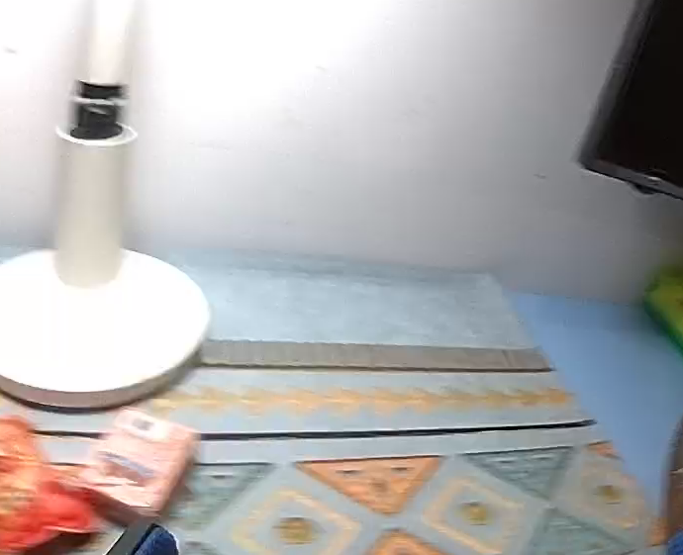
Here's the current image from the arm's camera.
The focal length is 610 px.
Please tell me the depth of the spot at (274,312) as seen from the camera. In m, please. 0.432 metres
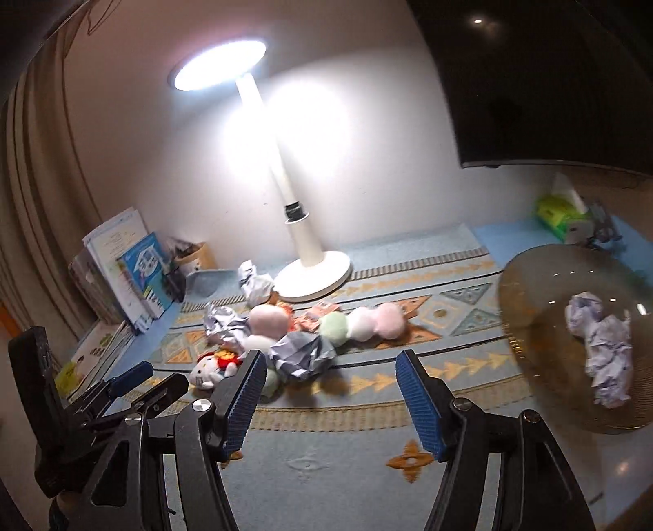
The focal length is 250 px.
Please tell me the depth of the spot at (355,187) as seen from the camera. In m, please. 0.478 metres
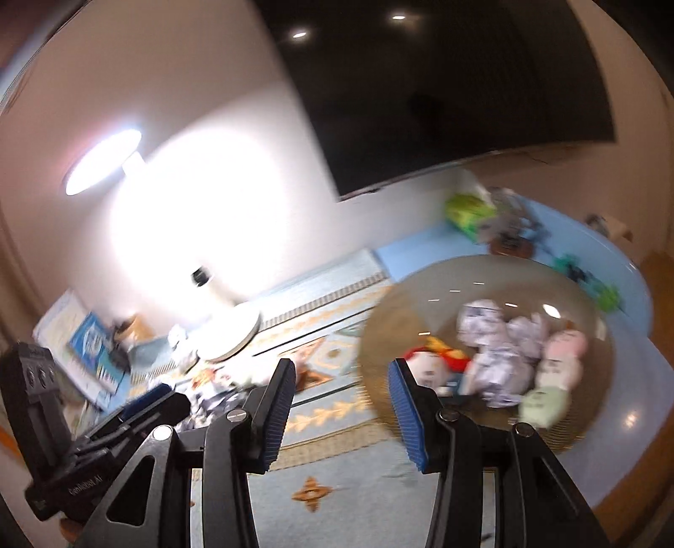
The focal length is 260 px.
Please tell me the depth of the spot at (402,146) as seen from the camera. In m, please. 0.349 metres
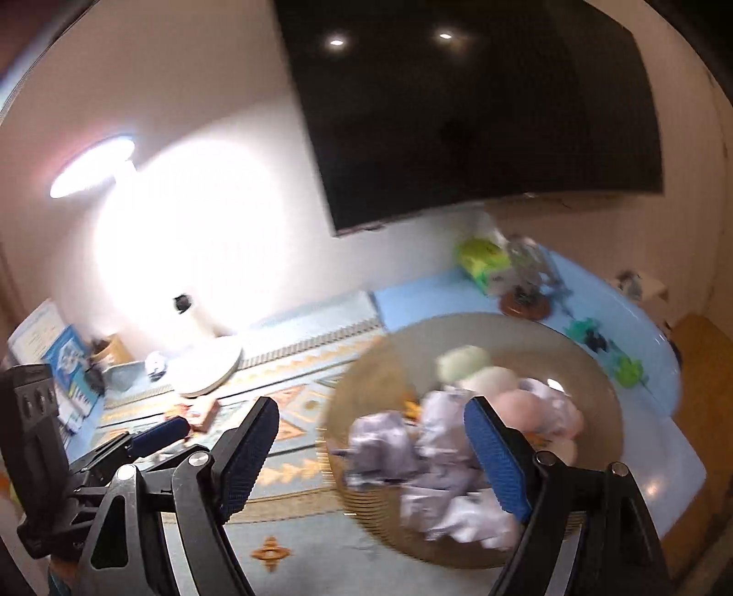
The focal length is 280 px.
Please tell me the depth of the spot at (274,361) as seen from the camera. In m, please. 0.456 metres
